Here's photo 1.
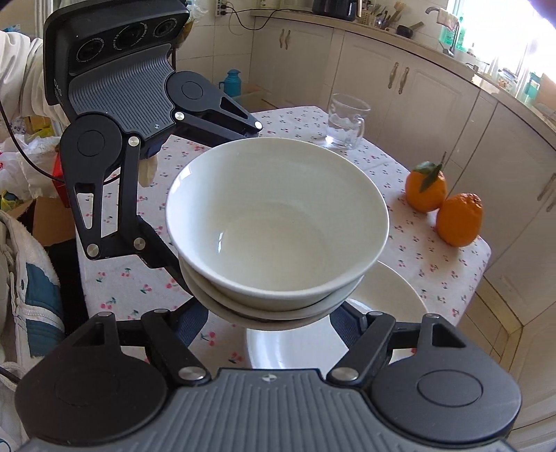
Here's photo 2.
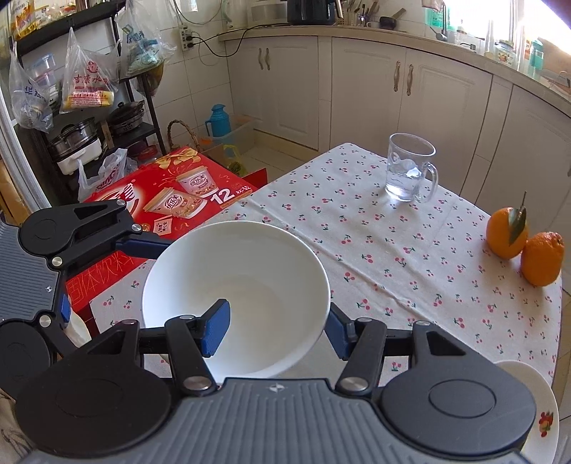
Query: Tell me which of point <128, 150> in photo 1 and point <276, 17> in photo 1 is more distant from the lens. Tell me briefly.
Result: The farther one is point <276, 17> in photo 1.
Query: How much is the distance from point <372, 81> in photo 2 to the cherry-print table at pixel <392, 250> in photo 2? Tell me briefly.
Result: Best guess: 101.5 centimetres.
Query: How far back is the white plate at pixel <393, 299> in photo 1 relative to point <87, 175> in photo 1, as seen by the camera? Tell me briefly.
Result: by 13.4 centimetres
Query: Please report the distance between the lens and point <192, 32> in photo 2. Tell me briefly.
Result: 118.7 centimetres.
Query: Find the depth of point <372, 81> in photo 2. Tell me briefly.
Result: Depth: 97.6 centimetres.
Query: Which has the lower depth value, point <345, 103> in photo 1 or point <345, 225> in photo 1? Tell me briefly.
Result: The closer one is point <345, 225> in photo 1.
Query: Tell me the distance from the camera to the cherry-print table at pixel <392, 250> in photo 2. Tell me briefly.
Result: The depth is 34.6 centimetres.
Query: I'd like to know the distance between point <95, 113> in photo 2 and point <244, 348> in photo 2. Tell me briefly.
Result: Roughly 156.6 centimetres in a straight line.
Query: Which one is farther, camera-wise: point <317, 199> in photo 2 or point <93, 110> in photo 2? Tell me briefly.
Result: Point <93, 110> in photo 2.
